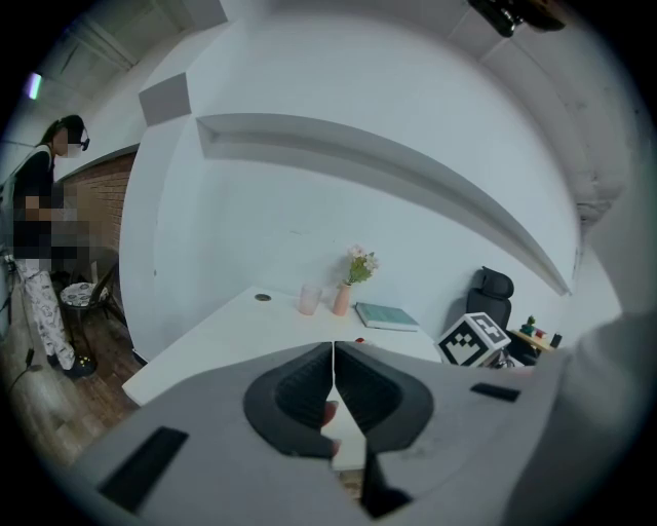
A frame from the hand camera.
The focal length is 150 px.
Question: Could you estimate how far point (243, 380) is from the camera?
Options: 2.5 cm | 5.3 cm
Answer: 5.3 cm

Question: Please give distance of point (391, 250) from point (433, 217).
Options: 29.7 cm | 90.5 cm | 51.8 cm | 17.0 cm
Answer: 29.7 cm

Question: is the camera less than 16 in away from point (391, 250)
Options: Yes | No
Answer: No

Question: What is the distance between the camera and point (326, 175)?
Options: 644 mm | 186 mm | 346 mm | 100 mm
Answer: 644 mm

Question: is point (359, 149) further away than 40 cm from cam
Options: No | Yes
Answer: Yes

